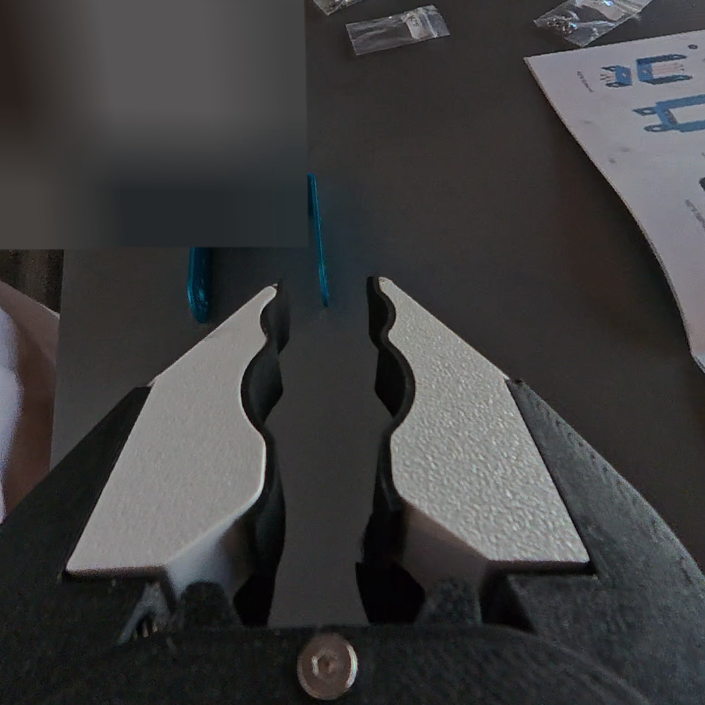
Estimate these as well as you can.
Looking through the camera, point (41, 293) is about 1616 millimeters away.
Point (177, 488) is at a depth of 74 millimeters.
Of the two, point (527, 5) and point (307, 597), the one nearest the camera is point (307, 597).
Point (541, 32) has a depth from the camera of 301 millimeters.
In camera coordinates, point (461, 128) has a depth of 262 millimeters.
